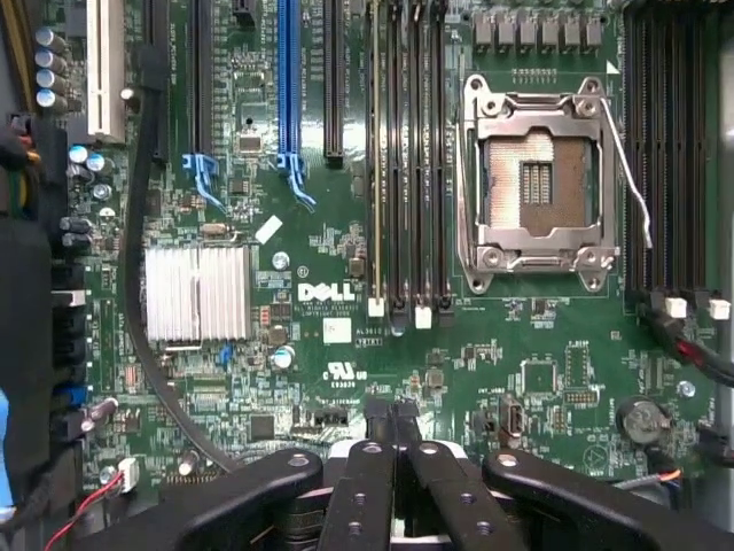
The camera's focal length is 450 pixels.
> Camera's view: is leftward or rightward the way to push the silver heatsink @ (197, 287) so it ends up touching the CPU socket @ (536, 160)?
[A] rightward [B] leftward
A
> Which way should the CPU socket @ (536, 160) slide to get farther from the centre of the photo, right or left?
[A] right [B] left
A
